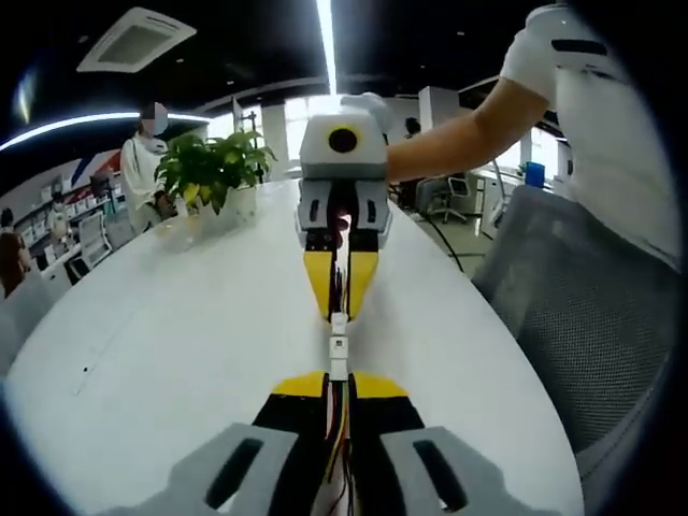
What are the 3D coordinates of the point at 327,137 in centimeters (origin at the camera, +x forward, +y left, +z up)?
(16.1, 1.1, 10.5)

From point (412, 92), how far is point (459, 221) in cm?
354.4

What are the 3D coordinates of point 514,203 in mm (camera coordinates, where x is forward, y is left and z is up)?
(255, -256, 95)

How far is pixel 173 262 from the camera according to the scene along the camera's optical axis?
0.45 metres

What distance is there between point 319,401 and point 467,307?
24.8 centimetres

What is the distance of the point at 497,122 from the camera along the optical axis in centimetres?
22.5

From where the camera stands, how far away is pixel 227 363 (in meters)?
0.20

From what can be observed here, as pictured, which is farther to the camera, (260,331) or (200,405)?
(260,331)

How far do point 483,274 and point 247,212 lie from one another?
2.032 feet

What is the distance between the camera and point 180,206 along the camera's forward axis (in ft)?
2.02

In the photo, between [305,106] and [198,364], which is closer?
[198,364]

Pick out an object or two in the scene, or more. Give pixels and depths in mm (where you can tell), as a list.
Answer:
- white table (183, 323): 258 mm
- white JST connector (338, 350): 130 mm
- grey mesh chair (581, 312)
- potted plant (210, 172): 500 mm

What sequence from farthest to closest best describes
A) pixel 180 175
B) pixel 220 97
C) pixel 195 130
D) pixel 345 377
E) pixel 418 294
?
pixel 195 130, pixel 220 97, pixel 180 175, pixel 418 294, pixel 345 377

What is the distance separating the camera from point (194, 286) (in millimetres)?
347

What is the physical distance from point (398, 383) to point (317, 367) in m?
0.08

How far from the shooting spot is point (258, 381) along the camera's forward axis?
0.19m

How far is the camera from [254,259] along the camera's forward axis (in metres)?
0.42

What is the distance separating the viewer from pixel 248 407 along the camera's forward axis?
15.9cm
